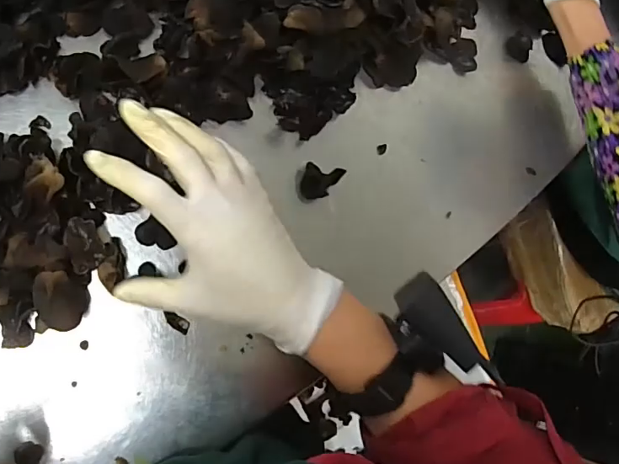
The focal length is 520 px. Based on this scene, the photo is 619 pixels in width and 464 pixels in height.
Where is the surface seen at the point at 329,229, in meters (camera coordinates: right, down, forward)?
(0.016, -0.002, 0.425)

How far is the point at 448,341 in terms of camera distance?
1.099ft

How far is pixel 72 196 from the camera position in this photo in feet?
1.076

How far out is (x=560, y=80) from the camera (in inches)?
21.80

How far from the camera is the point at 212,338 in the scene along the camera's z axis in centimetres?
38.1

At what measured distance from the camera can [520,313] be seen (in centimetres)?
103.5

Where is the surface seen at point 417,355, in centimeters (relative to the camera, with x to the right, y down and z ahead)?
(7.3, 7.7, 33.0)

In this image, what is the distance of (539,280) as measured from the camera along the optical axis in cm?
88.4

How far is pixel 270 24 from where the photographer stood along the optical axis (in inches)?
15.12

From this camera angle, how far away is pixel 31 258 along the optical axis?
0.316m

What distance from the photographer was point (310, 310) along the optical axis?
1.083 feet

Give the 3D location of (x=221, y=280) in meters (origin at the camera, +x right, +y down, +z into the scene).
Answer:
(-0.055, 0.030, 0.318)
